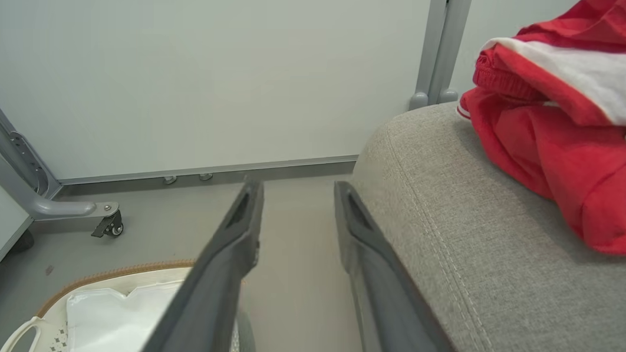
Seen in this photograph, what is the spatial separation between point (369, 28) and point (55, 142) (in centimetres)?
77.5

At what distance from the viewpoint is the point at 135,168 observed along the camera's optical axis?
71.7 cm

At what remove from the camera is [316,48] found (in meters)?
0.568

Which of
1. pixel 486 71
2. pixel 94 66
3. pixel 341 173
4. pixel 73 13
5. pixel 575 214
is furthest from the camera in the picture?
pixel 341 173

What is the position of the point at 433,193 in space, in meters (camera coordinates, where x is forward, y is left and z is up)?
(0.279, -0.112, -0.016)

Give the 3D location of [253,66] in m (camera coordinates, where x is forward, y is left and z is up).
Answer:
(0.579, 0.121, 0.225)

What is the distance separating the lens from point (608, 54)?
17.4 centimetres

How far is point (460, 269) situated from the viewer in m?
0.225

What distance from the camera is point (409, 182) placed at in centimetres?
30.3

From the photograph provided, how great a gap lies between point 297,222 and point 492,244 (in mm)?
492

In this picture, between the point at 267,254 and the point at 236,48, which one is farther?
the point at 267,254

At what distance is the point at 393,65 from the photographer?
607 millimetres

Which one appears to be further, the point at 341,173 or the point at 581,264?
the point at 341,173

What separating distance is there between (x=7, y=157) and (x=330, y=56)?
792mm

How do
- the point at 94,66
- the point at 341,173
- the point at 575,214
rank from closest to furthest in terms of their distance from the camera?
the point at 575,214 → the point at 94,66 → the point at 341,173

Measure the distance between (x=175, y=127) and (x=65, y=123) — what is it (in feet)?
0.852

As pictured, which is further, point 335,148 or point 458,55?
point 335,148

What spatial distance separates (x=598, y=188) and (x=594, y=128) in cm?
4.2

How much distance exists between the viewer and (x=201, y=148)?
2.276ft

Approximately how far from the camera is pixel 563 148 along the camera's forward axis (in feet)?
0.651

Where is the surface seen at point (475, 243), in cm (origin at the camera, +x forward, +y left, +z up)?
(23.2, -12.4, -5.2)

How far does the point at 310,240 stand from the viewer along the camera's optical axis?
0.643 metres

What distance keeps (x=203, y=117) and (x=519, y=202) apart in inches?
23.48
